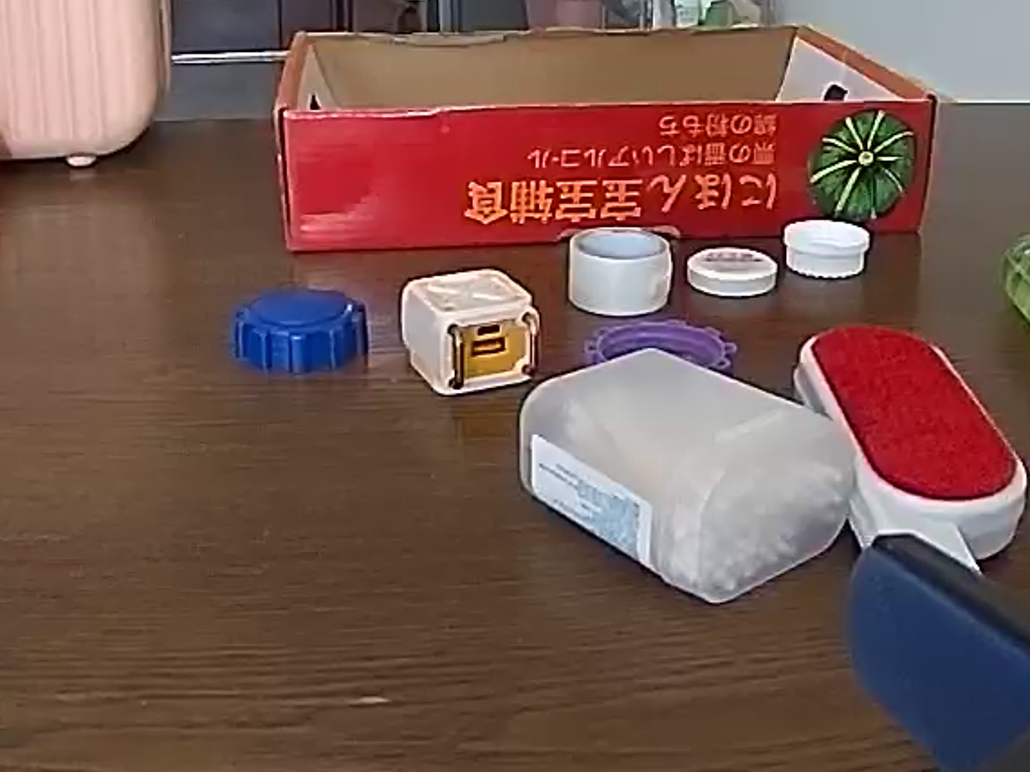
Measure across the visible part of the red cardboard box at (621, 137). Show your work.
True span ≈ 32.6 cm
Edge pixels: (278, 143), (933, 133)
Apparent span = √((933 − 278)² + (143 − 133)²) = 655 px
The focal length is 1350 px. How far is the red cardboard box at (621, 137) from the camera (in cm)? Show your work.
Distance from the camera = focal length × true span ÷ apparent span = 1350 × 32.6 ÷ 655 = 67.2 cm
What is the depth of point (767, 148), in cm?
64.7
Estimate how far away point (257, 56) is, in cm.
504.3
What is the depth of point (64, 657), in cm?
34.0
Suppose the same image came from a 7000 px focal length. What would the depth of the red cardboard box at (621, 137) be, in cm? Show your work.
Distance from the camera = focal length × true span ÷ apparent span = 7000 × 32.6 ÷ 655 = 348.4 cm
